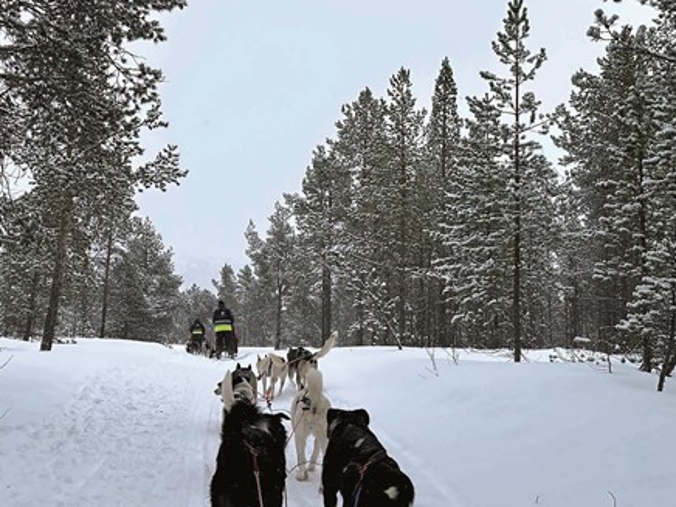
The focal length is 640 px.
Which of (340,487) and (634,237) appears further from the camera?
(634,237)

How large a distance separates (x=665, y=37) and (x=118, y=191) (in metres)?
10.6

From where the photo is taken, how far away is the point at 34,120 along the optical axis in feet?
27.4

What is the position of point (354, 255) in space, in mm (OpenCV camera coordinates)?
(869, -63, 37175)

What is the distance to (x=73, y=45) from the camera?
713cm

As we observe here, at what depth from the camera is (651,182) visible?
1990 centimetres

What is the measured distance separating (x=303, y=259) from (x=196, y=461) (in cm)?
4058

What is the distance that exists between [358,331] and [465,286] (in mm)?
13650

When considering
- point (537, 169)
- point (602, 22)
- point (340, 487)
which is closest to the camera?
point (340, 487)

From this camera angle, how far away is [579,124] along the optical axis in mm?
29631

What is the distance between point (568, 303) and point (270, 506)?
4931cm

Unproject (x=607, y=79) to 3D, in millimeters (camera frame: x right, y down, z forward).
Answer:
(10786, -7092, 25704)

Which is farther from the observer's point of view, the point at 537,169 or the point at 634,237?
the point at 537,169

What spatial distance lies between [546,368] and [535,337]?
97.1ft

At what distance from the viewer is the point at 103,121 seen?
326 inches

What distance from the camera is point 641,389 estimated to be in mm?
11342

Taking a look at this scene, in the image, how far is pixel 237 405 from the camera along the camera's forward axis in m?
5.47

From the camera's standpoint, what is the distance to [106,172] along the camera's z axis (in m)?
11.0

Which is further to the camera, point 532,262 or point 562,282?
point 562,282

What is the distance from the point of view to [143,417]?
35.9ft

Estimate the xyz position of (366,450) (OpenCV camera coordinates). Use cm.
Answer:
(20, 145, 495)

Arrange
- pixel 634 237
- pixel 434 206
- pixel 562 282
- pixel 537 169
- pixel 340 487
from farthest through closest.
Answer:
pixel 562 282
pixel 434 206
pixel 537 169
pixel 634 237
pixel 340 487

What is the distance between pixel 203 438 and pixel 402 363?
9012mm
